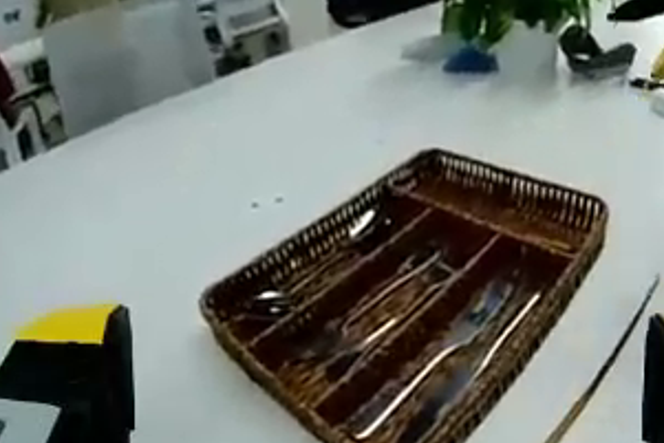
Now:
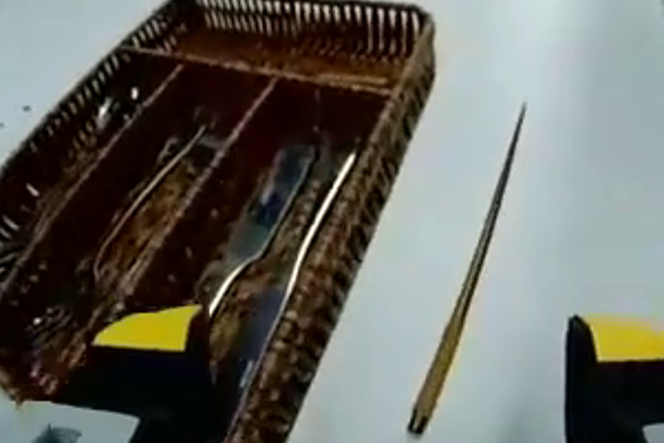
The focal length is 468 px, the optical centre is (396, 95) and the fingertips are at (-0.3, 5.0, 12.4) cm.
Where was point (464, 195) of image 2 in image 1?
[602, 327]
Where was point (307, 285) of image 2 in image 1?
[496, 364]
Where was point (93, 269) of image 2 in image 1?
[342, 328]
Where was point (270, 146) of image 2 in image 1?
[485, 277]
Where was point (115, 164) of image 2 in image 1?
[374, 267]
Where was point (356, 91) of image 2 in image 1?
[551, 252]
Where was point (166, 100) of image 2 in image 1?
[417, 231]
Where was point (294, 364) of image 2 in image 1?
[482, 402]
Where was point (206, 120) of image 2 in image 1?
[439, 248]
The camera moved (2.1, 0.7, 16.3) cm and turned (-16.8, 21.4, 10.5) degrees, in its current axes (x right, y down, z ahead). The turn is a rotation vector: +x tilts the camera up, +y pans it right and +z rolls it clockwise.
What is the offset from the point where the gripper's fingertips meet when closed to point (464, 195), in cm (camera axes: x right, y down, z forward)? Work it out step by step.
In image 1: (602, 327)
Lens distortion: too large to triangulate
Estimated depth ≈ 28.2 cm
Right of the camera ≈ 4.2 cm
Down from the camera ≈ 6.2 cm
Offset = (right, down, depth) - fingertips = (4.2, 6.2, 28.2) - (-0.3, 5.0, 12.4) = (4.5, 1.2, 15.8) cm
Would closing now pinch that exact spot? no
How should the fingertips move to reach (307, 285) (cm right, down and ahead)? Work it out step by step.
In image 1: (496, 364)
Lens distortion: too large to triangulate
Estimated depth ≈ 18.8 cm
Right of the camera ≈ -3.8 cm
Down from the camera ≈ 8.2 cm
Offset = (right, down, depth) - fingertips = (-3.8, 8.2, 18.8) - (-0.3, 5.0, 12.4) = (-3.5, 3.2, 6.4) cm
Would closing now pinch that exact spot? no
